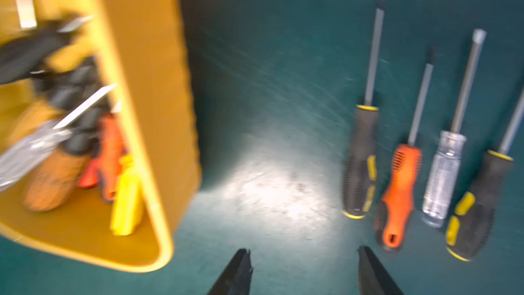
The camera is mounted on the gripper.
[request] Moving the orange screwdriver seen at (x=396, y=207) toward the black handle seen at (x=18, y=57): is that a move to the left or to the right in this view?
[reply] left
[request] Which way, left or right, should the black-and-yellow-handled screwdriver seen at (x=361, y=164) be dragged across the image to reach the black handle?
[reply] left
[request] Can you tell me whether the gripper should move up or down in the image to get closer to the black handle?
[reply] up
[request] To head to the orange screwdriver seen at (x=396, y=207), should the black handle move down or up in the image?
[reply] down
